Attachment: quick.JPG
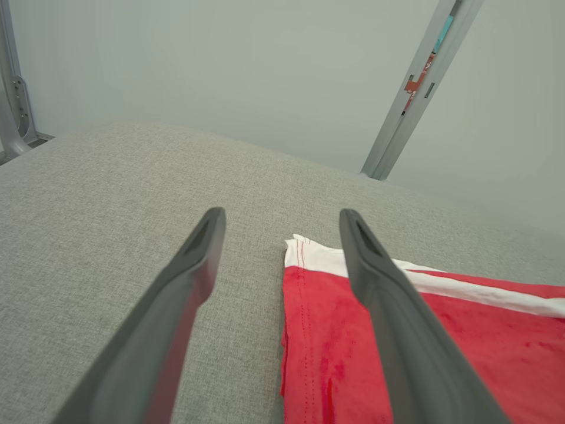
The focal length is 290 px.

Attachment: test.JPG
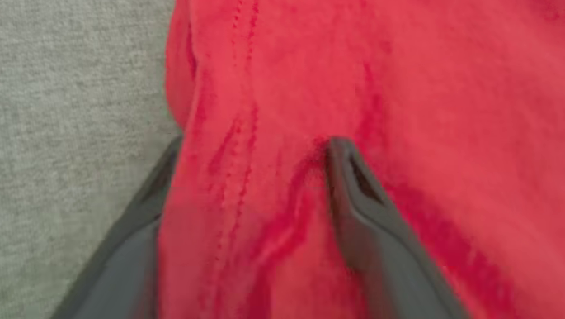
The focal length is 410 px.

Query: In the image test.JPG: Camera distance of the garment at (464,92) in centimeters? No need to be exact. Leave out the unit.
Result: 11
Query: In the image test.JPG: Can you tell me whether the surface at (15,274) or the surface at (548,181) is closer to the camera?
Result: surface at (15,274)
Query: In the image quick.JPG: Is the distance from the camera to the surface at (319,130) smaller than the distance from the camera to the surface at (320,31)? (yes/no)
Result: No.
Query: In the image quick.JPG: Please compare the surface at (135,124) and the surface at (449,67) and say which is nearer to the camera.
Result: surface at (135,124)
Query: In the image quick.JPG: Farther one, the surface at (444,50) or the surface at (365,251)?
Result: surface at (444,50)
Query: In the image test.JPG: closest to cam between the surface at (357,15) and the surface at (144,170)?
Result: surface at (144,170)
